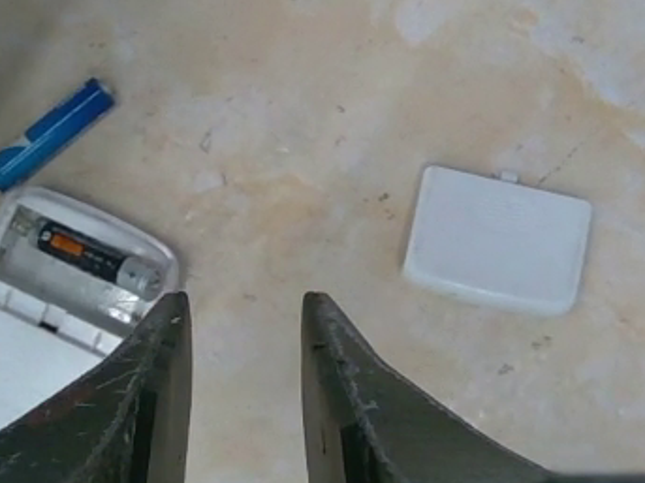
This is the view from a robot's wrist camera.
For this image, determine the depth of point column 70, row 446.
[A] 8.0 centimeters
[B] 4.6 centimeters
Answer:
[A] 8.0 centimeters
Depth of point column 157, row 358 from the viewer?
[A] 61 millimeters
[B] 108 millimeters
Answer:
[B] 108 millimeters
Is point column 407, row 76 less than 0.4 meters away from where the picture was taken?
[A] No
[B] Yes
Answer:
[B] Yes
